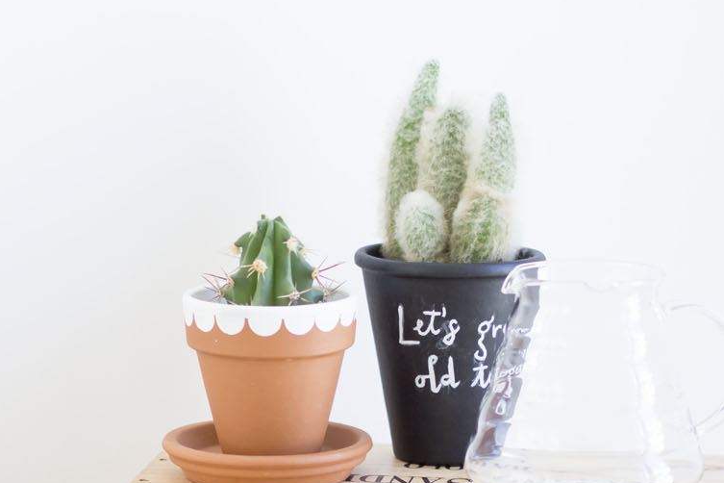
<question>How long is the black painted flower pot near column 435, row 347, as best you can tell?
A: 10.2 centimetres
B: 7.0 centimetres
C: 15.0 centimetres
D: 4.8 centimetres</question>
<answer>A</answer>
<question>20 centimetres of clearance, enough for the terracotta flower pot near column 269, row 369?
A: No
B: Yes</question>
<answer>B</answer>
<question>what is distance of the terracotta flower pot near column 269, row 369 to the camera
A: 229.2 centimetres
B: 103.1 centimetres
C: 153.7 centimetres</question>
<answer>B</answer>
